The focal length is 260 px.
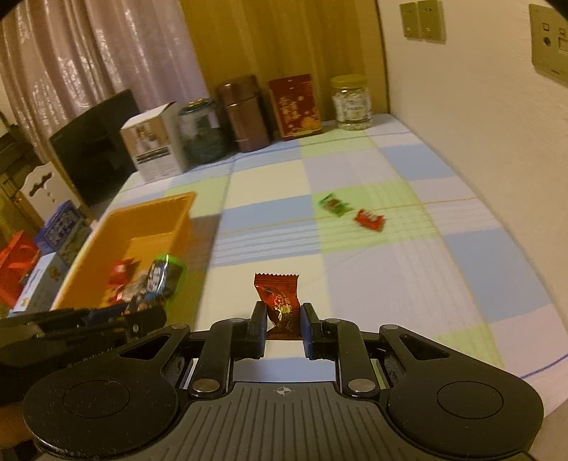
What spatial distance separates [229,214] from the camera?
0.479 m

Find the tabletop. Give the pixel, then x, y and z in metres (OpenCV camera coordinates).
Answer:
(390, 269), at (0.134, 0.031, 0.314)

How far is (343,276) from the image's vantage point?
32.5 centimetres

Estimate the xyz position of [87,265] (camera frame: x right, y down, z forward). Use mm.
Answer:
(-349, 37, 374)

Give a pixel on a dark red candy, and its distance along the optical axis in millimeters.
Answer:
[280, 304], 142 millimeters

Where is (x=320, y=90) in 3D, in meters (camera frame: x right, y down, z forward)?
(0.102, -0.431, 0.645)

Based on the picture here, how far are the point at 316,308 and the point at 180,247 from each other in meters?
0.236

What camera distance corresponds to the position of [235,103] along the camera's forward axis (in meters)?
0.577

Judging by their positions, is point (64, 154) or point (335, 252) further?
point (64, 154)

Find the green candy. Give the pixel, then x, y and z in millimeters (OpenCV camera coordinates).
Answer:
[333, 205], at (79, -63, 411)

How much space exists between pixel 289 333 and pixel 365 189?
36.8cm

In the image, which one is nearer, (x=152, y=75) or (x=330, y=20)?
(x=330, y=20)

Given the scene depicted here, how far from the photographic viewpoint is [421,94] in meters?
0.469

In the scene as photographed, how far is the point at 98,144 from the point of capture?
745 millimetres

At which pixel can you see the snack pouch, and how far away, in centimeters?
(164, 277), 21.4 centimeters

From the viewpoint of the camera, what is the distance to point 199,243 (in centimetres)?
43.7

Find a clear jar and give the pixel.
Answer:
(351,103)

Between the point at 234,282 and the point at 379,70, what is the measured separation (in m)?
0.685

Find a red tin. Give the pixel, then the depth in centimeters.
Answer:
(294, 106), 59.1 centimeters

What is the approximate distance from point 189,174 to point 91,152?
1.709ft

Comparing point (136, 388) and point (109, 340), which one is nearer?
point (136, 388)

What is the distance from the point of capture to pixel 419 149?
0.508m

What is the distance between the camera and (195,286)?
1.212ft
